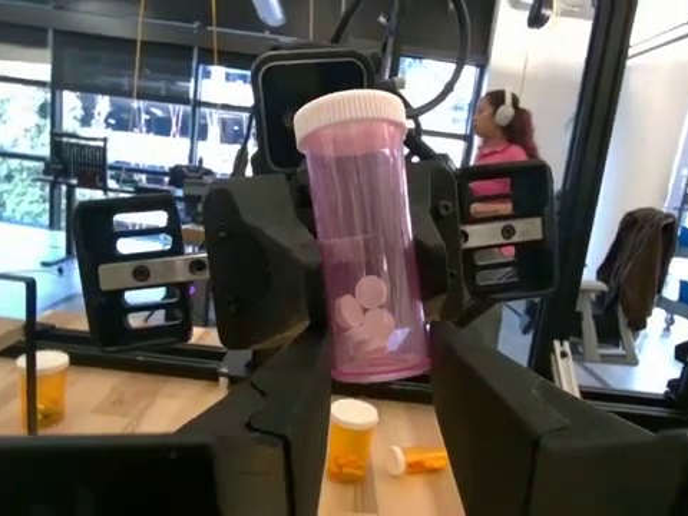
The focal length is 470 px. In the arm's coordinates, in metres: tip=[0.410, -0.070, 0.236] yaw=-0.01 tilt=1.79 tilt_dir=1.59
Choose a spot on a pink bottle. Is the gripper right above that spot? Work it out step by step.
Pink bottle: at (367, 245)
Going straight down, the gripper lands at: (378, 343)
Gap right in the picture ≈ -0.007 m
Gap up in the picture ≈ -0.007 m, ignoring height (the point only appears above the landing spot because of the viewpoint)
Picture right, in the arm's axes = (cos(yaw), sin(yaw)) = (cos(-0.01), sin(-0.01)) = (1.000, -0.010)
Picture up, in the arm's axes = (-sin(yaw), cos(yaw)) = (0.010, 1.000)
Move = gap right * picture right + gap up * picture up = -0.007 * (1.000, -0.010) + (-0.007) * (0.010, 1.000) = (-0.007, -0.007) m
New position = tip + move = (0.410, -0.070) + (-0.007, -0.007) = (0.403, -0.077) m
Length of the move = sqrt((-0.007)^2 + (-0.007)^2) = 0.010 m
Lined up (within 0.02 m)? 0.010 < 0.02, so yes
